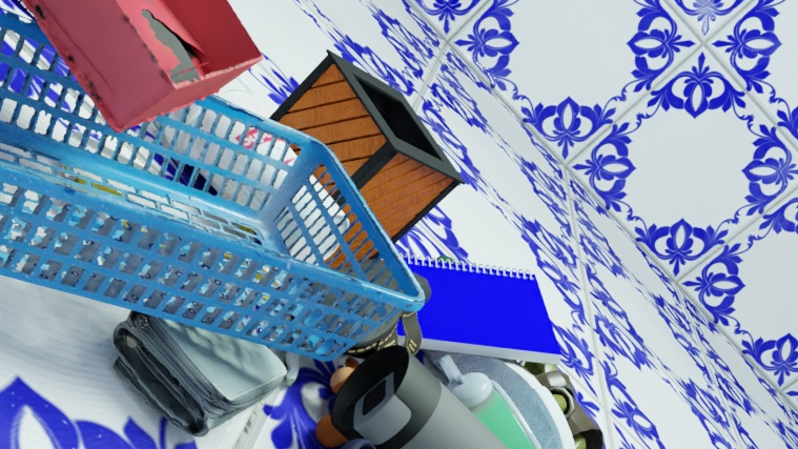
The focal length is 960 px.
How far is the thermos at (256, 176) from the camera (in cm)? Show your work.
Edges: (177, 110), (358, 251)
Actual size across the line of sight ~ 22.0 cm
Size in pixels = sqrt((358 - 177)**2 + (251 - 110)**2) = 229 px
Depth = focal length * actual size / size in pixels = 960 * 22.0 / 229 = 92.2 cm
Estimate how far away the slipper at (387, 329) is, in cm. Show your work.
Edges: (380, 259), (350, 357)
Actual size across the line of sight ~ 9.9 cm
Size in pixels = sqrt((380 - 350)**2 + (357 - 259)**2) = 102 px
Depth = focal length * actual size / size in pixels = 960 * 9.9 / 102 = 93.2 cm
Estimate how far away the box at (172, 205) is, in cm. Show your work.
Edges: (102, 140), (283, 253)
Actual size across the line of sight ~ 18.5 cm
Size in pixels = sqrt((283 - 102)**2 + (253 - 140)**2) = 213 px
Depth = focal length * actual size / size in pixels = 960 * 18.5 / 213 = 83.4 cm
